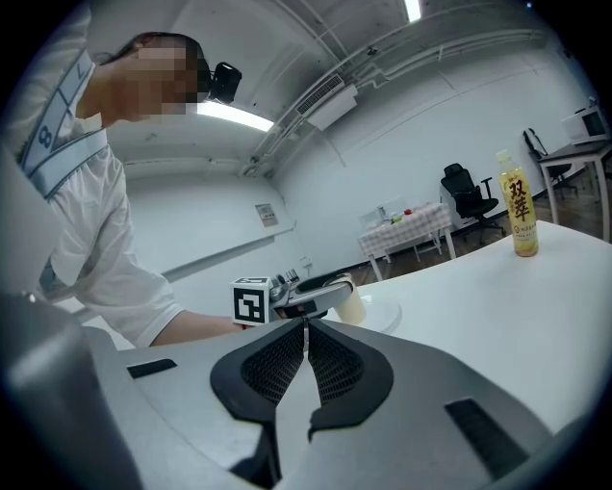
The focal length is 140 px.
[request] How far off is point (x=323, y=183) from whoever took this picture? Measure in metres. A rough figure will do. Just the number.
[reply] 3.0
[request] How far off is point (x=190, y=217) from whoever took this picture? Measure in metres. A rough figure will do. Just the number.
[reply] 2.0
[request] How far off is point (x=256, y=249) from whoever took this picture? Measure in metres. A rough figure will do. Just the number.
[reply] 2.8
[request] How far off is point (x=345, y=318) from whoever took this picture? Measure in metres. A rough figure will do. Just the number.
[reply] 0.2
